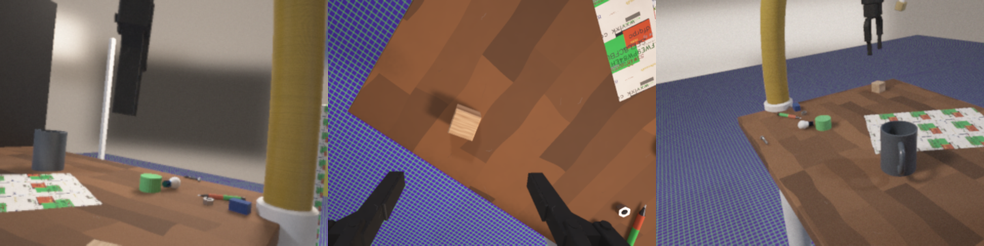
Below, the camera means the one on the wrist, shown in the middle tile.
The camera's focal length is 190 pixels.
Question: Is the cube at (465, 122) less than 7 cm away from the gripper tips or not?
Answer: no

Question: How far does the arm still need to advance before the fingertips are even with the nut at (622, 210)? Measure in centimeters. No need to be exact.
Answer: The nut at (622, 210) is 12 cm ahead.

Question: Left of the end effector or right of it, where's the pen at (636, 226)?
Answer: Going by the photo, right.

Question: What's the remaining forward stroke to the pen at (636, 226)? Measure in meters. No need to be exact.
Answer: Approx. 0.12 m.

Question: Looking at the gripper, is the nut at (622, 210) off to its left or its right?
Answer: Going by the photo, right.

